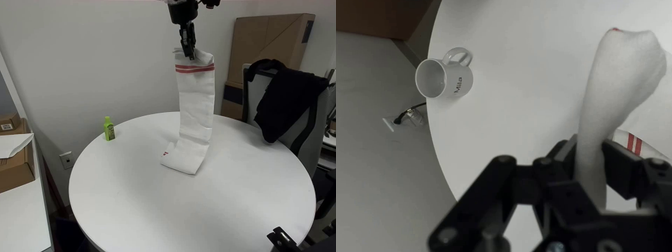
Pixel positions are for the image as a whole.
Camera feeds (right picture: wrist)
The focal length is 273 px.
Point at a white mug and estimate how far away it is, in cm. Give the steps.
Location: (456, 77)
Edge pixels: (415, 75), (471, 71)
Apparent size = √((471 − 415)² + (75 − 71)²) = 56 px
Physical size ≈ 12.1 cm
Distance = focal length × physical size ÷ apparent size = 273 × 12.1 ÷ 56 = 59.0 cm
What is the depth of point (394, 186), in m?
0.924
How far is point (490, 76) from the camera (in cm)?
63.1
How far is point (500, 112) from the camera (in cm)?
62.9
